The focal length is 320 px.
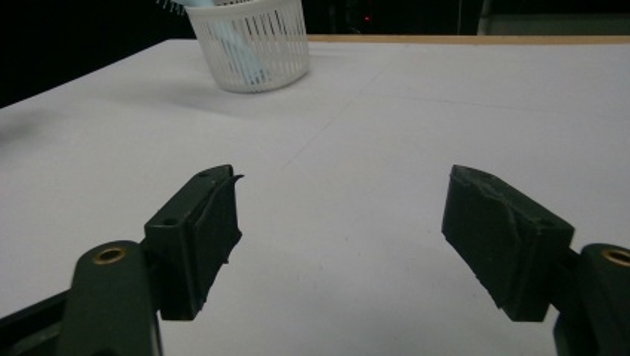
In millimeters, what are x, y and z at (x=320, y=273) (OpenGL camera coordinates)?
(3, -50, -168)

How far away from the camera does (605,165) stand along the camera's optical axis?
19.5cm

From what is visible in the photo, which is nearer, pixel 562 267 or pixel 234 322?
pixel 562 267

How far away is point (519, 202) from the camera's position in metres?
0.076

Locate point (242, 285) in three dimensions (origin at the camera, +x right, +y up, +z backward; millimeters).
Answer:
(-38, -57, -170)

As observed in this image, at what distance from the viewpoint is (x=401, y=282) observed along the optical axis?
157 mm

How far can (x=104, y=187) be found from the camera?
262 mm

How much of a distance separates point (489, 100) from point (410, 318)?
0.213 metres

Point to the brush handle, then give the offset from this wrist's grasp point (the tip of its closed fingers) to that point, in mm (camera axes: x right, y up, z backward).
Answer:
(236,52), offset (-89, 137, -223)

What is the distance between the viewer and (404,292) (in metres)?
0.153

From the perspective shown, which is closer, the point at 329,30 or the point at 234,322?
the point at 234,322

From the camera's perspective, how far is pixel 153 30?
827 mm

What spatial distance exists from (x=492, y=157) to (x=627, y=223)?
0.076m

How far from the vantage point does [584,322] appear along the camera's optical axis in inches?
2.42

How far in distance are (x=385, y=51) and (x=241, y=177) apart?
0.904 feet

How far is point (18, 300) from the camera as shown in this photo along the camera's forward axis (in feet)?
0.602

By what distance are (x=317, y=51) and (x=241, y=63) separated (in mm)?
149

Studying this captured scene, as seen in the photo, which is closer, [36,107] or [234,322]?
[234,322]
